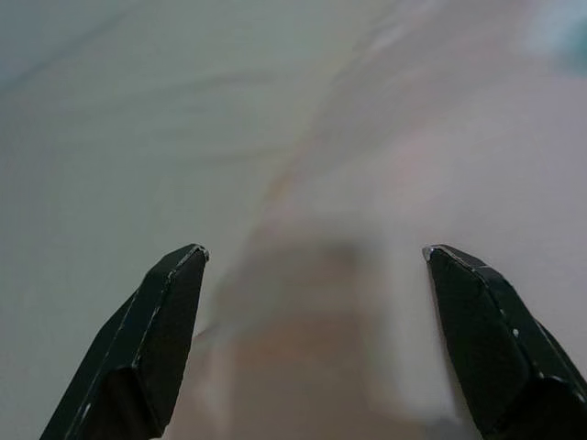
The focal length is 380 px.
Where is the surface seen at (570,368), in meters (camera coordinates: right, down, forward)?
(0.049, 0.027, 0.067)

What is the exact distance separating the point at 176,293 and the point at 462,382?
0.070 m

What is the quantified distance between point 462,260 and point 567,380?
0.115ft

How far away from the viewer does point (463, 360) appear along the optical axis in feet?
0.289

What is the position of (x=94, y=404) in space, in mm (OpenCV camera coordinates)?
(-33, 31, 62)

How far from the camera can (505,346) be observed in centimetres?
7.3

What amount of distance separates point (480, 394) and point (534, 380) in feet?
0.056

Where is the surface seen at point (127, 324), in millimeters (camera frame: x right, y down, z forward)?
(-34, 21, 74)

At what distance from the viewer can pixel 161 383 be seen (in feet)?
0.248

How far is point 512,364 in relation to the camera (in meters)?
0.071

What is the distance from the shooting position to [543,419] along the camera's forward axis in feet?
0.223

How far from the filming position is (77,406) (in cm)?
6.0

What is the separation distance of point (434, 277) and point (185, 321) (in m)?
0.070

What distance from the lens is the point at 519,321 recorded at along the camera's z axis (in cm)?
7.4

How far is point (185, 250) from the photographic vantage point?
10.4 cm

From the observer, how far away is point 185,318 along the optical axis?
0.092m
